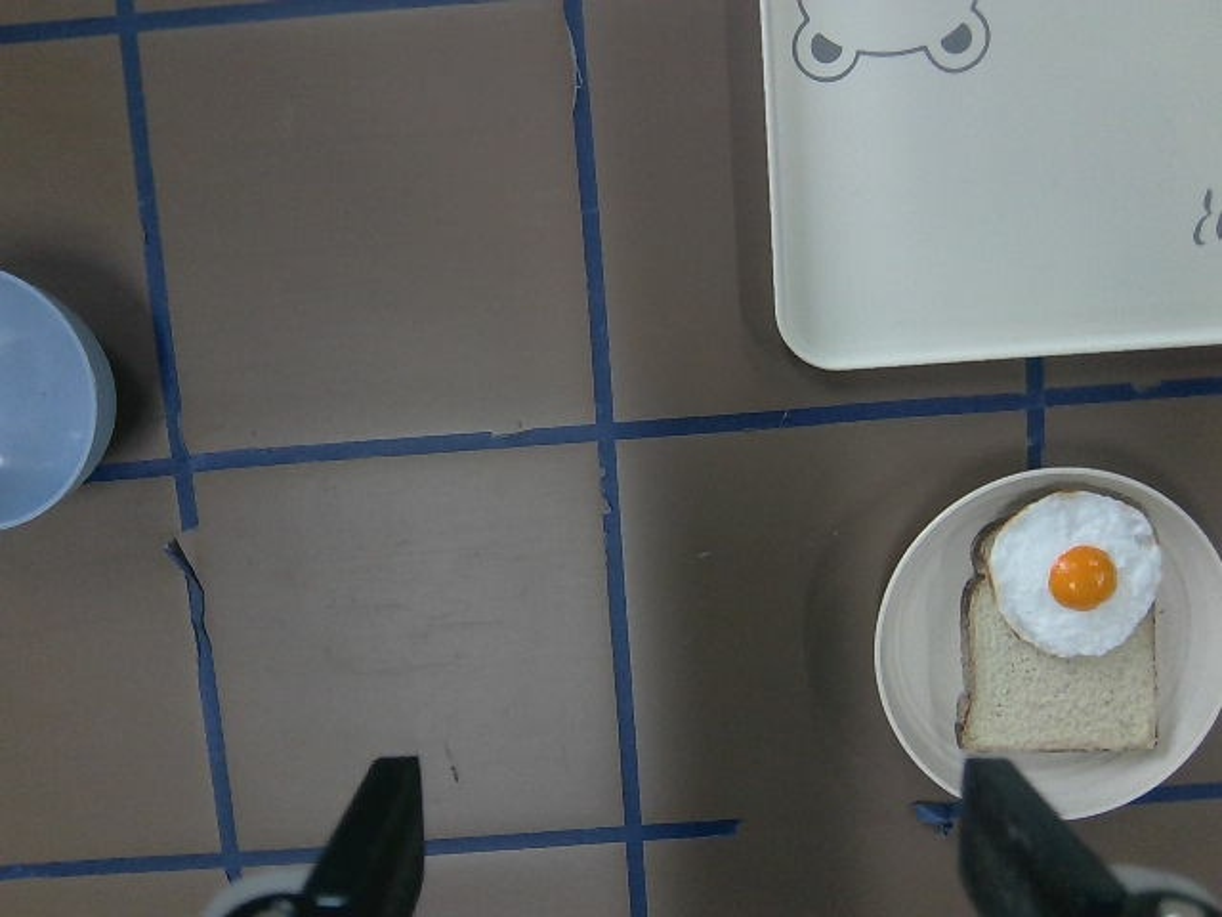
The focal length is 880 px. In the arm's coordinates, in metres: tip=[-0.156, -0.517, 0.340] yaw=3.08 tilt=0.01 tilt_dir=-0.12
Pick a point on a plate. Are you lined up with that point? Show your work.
Plate: pixel (919, 669)
Where the gripper would land: (643, 498)
Offset right in the image ≈ 0.158 m
Offset up in the image ≈ -0.099 m
Image right, in the arm's axes = (cos(yaw), sin(yaw)) = (cos(3.08), sin(3.08)) = (-0.998, 0.062)
Image up, in the arm's axes = (-sin(yaw), cos(yaw)) = (-0.062, -0.998)
Move = offset right × image right + offset up × image up = 0.158 × (-0.998, 0.062) + (-0.099) × (-0.062, -0.998) = (-0.152, 0.109) m
New position = tip + move = (-0.156, -0.517) + (-0.152, 0.109) = (-0.308, -0.408) m
Distance to move = √((-0.152)² + 0.109²) = 0.187 m
Lined up (within 0.02 m)? 0.187 ≥ 0.02, so no
